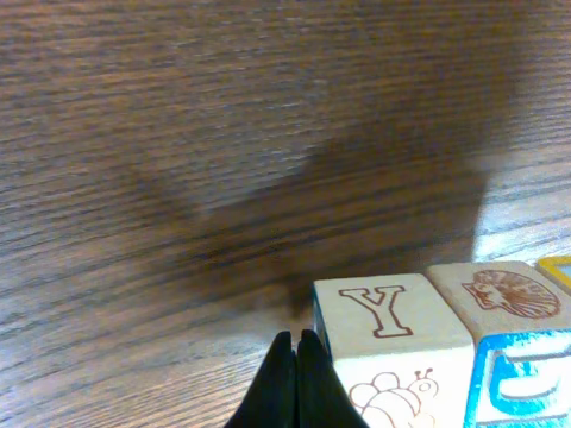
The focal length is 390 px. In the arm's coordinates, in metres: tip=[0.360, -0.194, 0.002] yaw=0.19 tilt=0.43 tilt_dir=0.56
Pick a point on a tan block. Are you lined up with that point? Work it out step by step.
Tan block: pixel (393, 333)
Where the gripper would land: (280, 325)
Gap right in the image ≈ 0.016 m
Gap up in the image ≈ 0.012 m (as if seen from straight overhead; perspective puts the point's pixel below the landing spot)
Image right, in the arm's axes = (cos(yaw), sin(yaw)) = (cos(0.19), sin(0.19)) = (0.982, 0.189)
Image up, in the arm's axes = (-sin(yaw), cos(yaw)) = (-0.189, 0.982)
Move = gap right * image right + gap up * image up = 0.016 * (0.982, 0.189) + 0.012 * (-0.189, 0.982) = (0.013, 0.015) m
Target = tip + move = (0.360, -0.194) + (0.013, 0.015) = (0.373, -0.179) m
Length of the move = sqrt(0.013^2 + 0.015^2) = 0.01985 m
Lined up (within 0.02 m)? 0.01985 < 0.02, so yes
